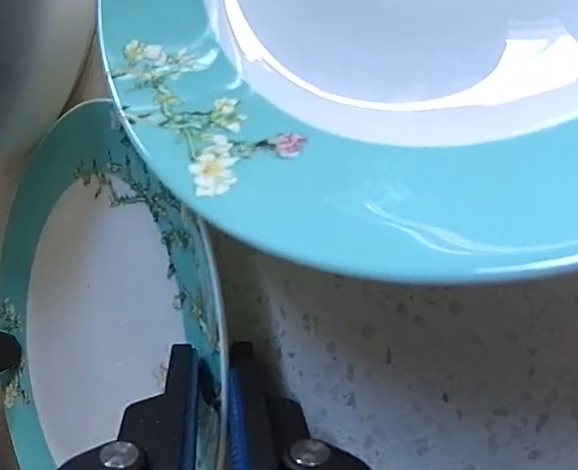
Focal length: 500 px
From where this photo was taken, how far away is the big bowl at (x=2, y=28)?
15.4cm

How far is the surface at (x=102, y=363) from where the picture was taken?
17.7cm

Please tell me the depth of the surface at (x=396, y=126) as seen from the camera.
9.7cm

